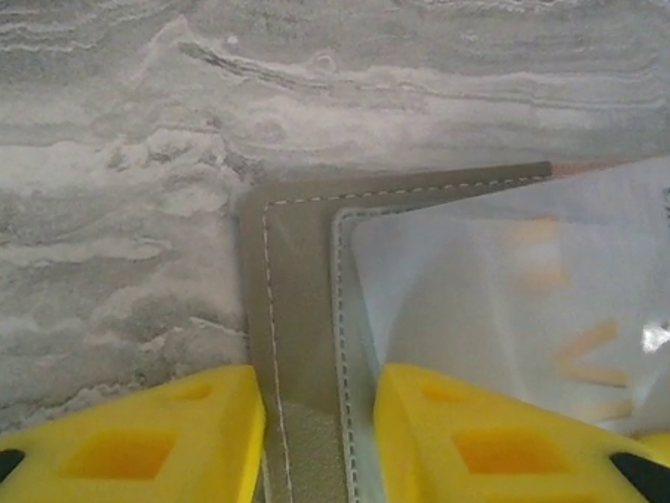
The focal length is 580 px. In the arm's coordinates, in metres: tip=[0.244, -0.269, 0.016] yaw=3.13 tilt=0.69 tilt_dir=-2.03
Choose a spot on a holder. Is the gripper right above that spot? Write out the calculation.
Holder: pixel (297, 310)
Going straight down, the gripper lands at: (308, 393)
Gap right in the image: about -0.002 m
Gap up in the image: about 0.014 m
Image right, in the arm's axes = (cos(yaw), sin(yaw)) = (cos(3.13), sin(3.13)) = (-1.000, 0.012)
Image up, in the arm's axes = (-sin(yaw), cos(yaw)) = (-0.012, -1.000)
Move = gap right * image right + gap up * image up = -0.002 * (-1.000, 0.012) + 0.014 * (-0.012, -1.000) = (0.002, -0.014) m
Goal = tip + move = (0.244, -0.269) + (0.002, -0.014) = (0.246, -0.283) m
Length of the move = sqrt(0.002^2 + (-0.014)^2) = 0.014 m
Lined up (within 0.02 m)? 0.014 < 0.02, so yes
